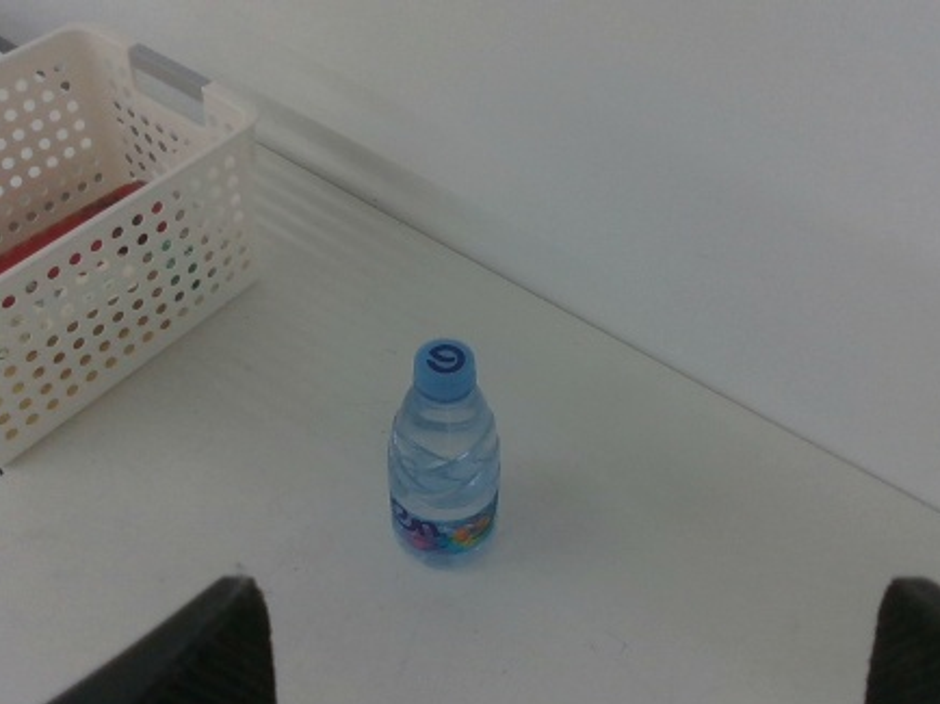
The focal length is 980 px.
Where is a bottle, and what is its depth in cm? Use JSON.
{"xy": [442, 447], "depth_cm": 51.5}
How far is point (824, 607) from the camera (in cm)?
61.1
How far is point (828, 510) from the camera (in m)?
0.662
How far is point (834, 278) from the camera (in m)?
0.601
